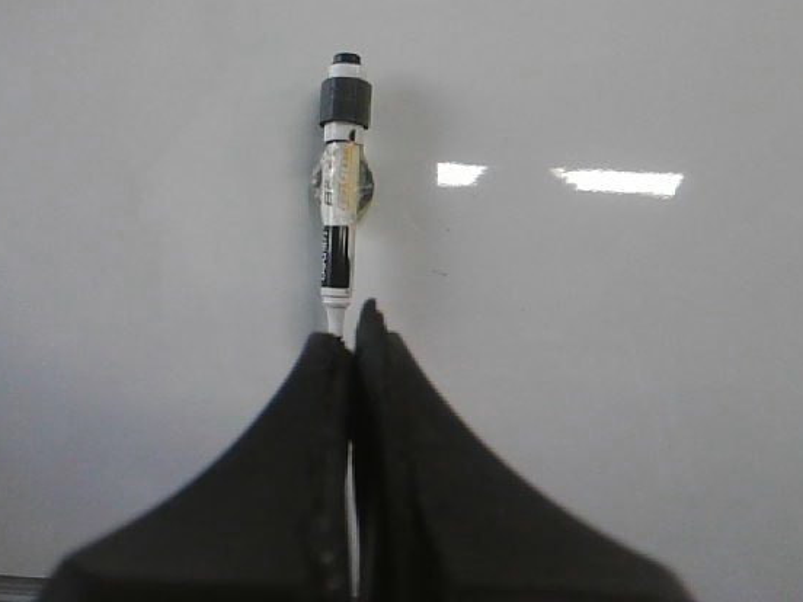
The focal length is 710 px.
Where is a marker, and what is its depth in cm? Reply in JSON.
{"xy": [342, 173], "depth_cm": 32.7}
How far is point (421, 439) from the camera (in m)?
0.086
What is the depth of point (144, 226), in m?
0.353
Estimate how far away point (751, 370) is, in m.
0.341
